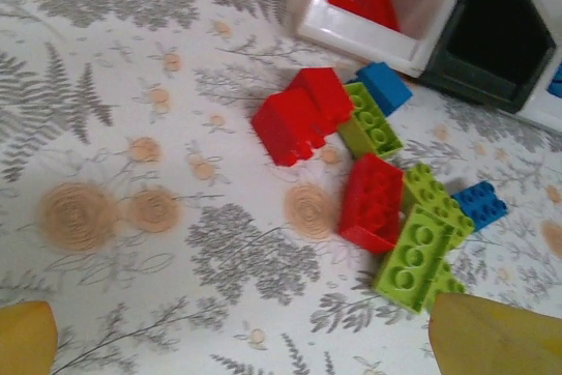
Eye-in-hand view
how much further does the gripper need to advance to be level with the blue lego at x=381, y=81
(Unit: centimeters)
Around 25.1 cm
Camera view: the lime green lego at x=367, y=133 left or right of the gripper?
Right
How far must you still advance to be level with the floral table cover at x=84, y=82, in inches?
Around 7.2 in
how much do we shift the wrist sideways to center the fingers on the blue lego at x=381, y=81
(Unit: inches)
Right: 4.5 in
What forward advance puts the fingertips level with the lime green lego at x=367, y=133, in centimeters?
Around 22.1 cm
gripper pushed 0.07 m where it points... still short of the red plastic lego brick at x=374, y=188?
Yes
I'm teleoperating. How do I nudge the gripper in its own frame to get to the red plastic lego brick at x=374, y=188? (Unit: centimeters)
Right: 9.3 cm, then down: 5.9 cm, then forward: 17.4 cm
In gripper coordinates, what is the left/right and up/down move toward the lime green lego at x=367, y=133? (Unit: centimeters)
Right: 10.0 cm, then down: 3.7 cm
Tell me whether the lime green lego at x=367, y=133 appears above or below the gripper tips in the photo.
Above
